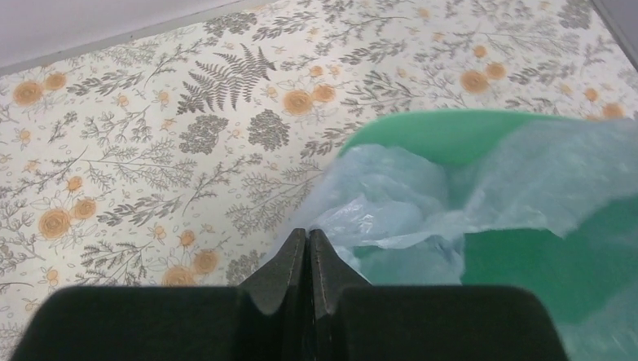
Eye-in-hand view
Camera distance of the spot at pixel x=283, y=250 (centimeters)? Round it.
Roughly 11 cm from the viewpoint.

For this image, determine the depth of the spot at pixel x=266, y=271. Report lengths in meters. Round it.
I'd estimate 0.09 m.

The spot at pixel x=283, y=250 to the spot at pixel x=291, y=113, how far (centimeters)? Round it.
~40 cm

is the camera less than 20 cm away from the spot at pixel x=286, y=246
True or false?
true

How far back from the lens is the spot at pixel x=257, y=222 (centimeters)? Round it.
Maybe 45 cm.

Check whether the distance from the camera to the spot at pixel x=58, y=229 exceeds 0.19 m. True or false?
true

